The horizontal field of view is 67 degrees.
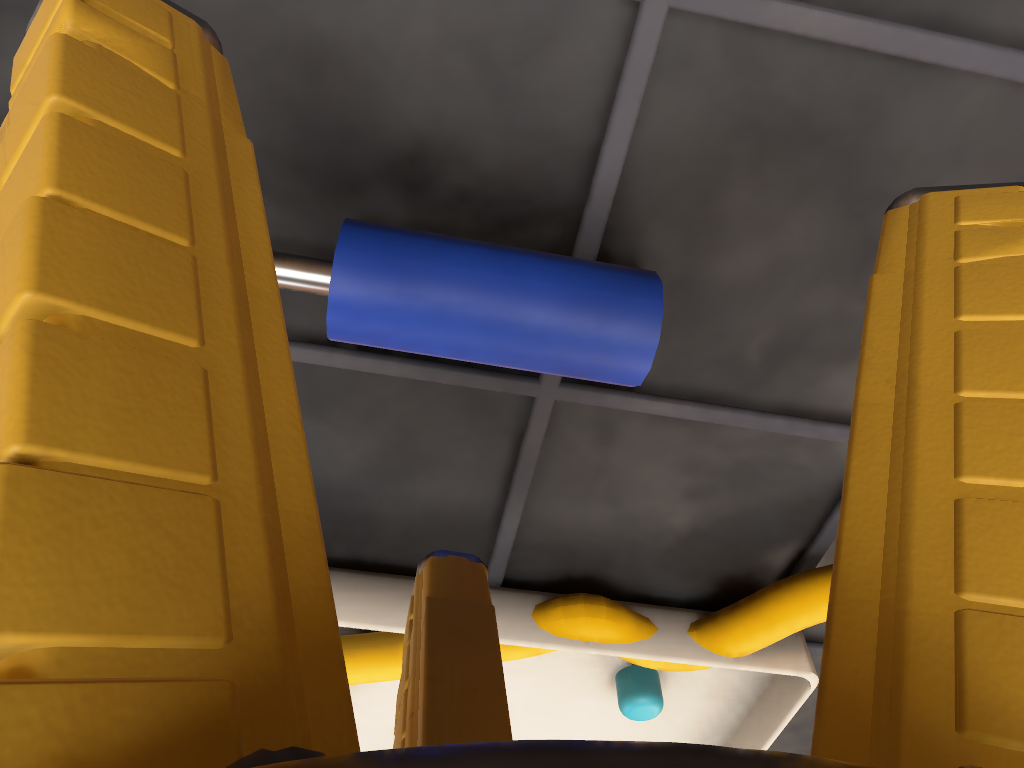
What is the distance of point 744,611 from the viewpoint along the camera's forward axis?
247 mm

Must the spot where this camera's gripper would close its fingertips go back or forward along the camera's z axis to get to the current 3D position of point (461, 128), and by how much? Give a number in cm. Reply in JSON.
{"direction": "forward", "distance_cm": 3.4}

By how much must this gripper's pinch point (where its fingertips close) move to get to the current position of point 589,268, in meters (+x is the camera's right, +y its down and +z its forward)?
(0.016, -0.015, 0.038)

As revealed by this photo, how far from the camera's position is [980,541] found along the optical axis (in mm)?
69

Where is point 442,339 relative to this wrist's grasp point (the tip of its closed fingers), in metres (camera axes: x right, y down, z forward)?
(-0.017, 0.001, 0.034)

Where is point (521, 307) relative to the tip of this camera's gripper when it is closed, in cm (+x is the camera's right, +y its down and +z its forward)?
(0.0, -0.6, 3.2)

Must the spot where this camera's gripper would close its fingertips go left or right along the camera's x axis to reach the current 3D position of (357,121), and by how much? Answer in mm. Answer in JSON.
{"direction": "left", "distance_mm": 35}

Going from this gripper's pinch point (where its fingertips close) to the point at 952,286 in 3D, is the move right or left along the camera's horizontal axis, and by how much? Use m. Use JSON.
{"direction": "right", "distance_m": 0.054}

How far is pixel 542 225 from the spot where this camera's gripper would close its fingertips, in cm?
5.5

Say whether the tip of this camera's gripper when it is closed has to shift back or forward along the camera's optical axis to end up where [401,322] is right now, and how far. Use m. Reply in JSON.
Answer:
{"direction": "forward", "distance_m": 0.031}

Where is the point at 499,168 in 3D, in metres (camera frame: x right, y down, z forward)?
(-0.003, -0.048, 0.174)

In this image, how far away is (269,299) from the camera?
0.255 feet

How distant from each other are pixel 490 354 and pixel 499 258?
2.1 cm

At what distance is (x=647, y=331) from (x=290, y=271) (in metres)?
0.080

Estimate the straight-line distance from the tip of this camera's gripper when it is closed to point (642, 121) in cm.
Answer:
6.3

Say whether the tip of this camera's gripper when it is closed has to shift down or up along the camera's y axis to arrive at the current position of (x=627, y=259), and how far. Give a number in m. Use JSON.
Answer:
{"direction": "up", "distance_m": 0.020}

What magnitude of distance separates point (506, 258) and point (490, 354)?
21 millimetres

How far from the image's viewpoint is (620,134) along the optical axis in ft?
0.544

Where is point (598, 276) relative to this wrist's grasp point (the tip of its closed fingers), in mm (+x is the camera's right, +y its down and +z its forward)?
(18, -13, 37)

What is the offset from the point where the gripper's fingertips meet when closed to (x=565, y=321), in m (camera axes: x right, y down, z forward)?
(0.010, -0.003, 0.033)
